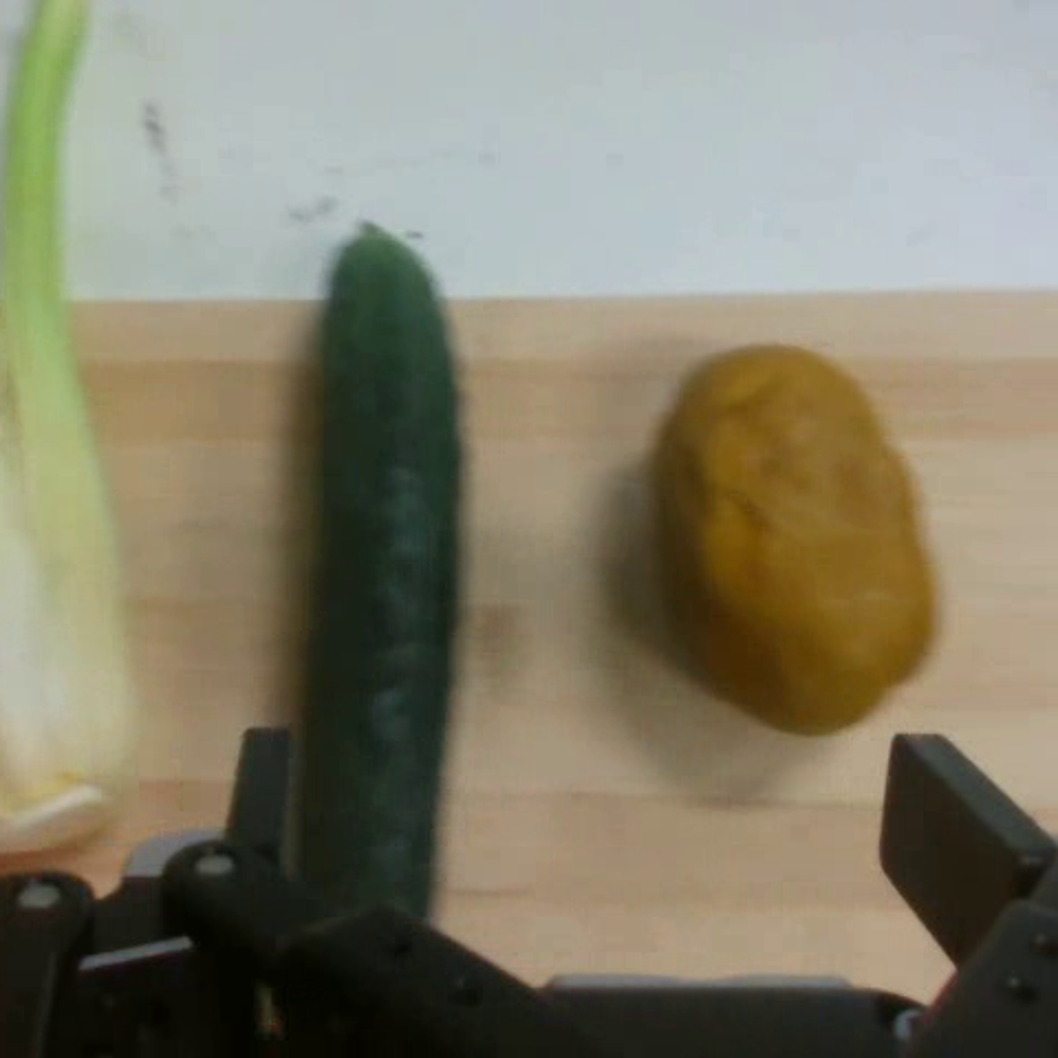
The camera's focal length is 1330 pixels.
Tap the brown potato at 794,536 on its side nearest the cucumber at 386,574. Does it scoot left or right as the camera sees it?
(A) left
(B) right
B
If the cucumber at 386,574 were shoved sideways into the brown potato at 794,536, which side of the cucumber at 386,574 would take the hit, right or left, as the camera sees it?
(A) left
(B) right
B
